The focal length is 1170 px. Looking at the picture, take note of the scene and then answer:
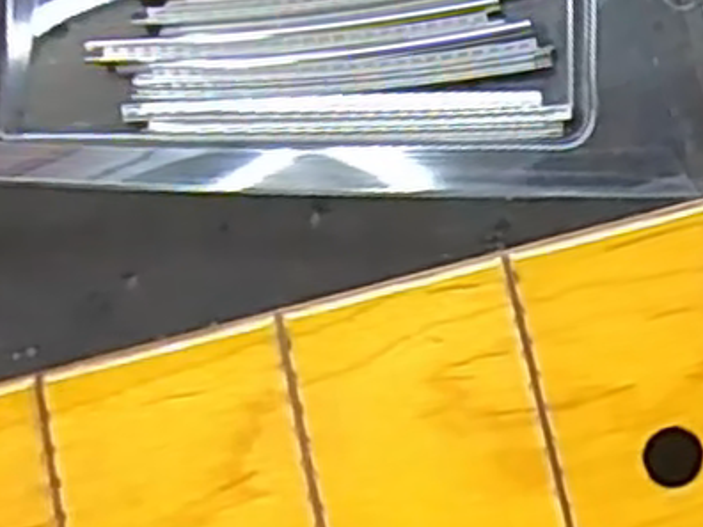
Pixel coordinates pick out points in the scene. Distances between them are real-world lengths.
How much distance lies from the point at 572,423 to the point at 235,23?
4.26 inches

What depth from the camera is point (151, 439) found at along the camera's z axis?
0.125m

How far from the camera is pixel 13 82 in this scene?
0.653 ft

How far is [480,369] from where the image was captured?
120 millimetres

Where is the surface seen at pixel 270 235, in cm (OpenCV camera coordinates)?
(-1.3, -0.5, 19.6)

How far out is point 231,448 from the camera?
0.123 metres

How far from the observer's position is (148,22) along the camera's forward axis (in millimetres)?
200

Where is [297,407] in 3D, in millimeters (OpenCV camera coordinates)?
(-5, 14, 122)

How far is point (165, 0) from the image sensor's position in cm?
20.0

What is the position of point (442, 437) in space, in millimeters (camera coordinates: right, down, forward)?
(10, 17, 120)

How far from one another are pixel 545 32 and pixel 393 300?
0.275 ft

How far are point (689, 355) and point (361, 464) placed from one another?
0.035 m

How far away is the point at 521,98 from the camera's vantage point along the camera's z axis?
18.8 cm

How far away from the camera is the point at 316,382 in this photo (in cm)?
12.3

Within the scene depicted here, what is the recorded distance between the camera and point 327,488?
0.121 m
